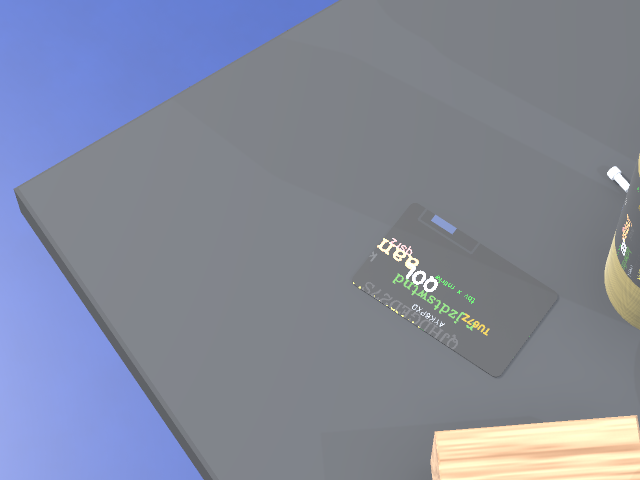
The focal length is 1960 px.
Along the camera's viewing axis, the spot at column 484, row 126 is 38.8 in out.
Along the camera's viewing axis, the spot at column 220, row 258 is 37.5 in out.
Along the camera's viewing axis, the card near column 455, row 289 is 37.2 in out.
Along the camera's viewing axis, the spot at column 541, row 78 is 39.2 in out.
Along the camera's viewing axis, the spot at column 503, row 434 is 34.2 in out.
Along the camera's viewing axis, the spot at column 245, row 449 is 35.9 in out.
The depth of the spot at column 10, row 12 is 71.9 in.
